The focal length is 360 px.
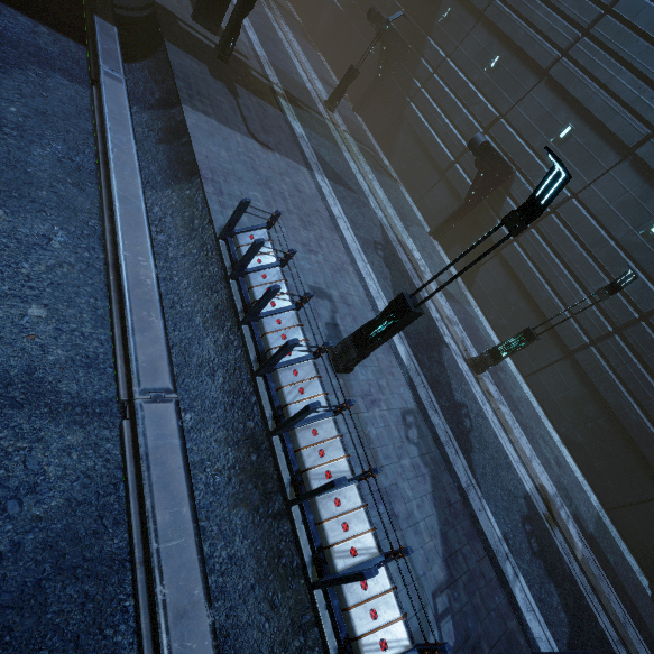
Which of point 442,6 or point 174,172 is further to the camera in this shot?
point 442,6

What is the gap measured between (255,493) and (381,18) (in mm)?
26257

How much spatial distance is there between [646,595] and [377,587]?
45.4 feet

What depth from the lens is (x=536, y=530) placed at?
33.4 feet

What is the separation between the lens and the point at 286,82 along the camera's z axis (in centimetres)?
1938

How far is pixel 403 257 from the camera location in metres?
15.8

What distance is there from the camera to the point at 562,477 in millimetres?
13439

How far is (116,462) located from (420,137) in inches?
924

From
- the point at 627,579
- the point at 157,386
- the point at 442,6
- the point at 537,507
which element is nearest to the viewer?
the point at 157,386

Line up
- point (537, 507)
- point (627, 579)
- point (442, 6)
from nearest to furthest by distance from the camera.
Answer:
point (537, 507)
point (627, 579)
point (442, 6)

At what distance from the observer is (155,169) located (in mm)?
9910

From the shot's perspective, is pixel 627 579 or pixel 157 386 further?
pixel 627 579

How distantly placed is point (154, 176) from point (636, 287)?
17.6m

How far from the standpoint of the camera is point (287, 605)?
17.4 ft

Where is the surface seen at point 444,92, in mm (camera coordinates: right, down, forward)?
(6858, -13597, 21428)

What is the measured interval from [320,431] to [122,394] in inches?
135

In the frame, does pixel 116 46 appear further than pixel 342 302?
Yes

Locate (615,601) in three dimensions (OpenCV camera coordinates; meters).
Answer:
(8.84, 8.44, 10.71)

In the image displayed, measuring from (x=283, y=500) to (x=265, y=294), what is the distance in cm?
369

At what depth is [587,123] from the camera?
16.2 metres

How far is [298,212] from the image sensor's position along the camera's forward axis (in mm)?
11929

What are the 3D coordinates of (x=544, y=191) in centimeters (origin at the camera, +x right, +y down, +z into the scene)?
(330, -205, 554)

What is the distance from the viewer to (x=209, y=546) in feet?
18.4
